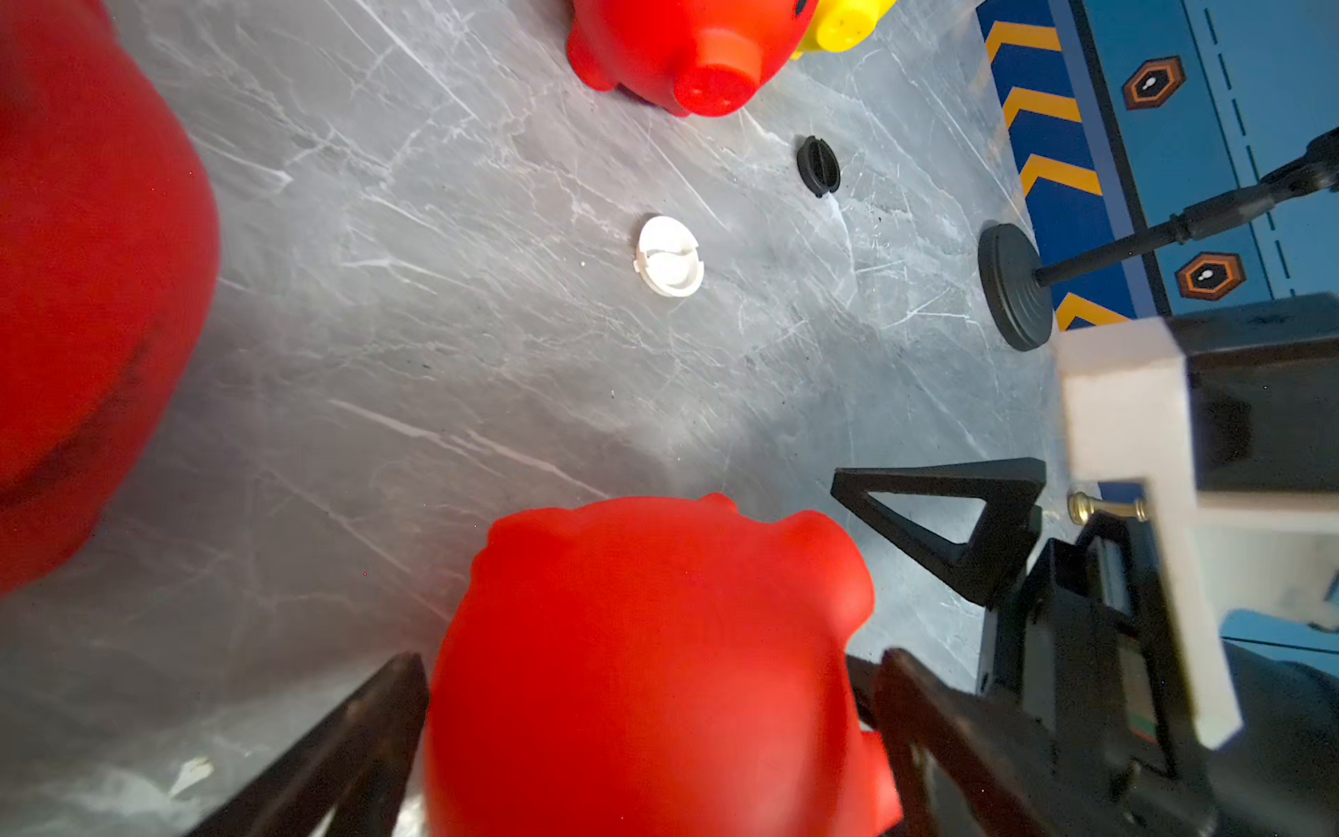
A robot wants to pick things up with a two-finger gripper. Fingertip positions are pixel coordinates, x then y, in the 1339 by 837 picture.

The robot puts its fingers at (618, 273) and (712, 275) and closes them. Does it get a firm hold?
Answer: Yes

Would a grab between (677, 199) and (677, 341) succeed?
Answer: No

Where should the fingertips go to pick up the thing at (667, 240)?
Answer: [[622, 269], [707, 271]]

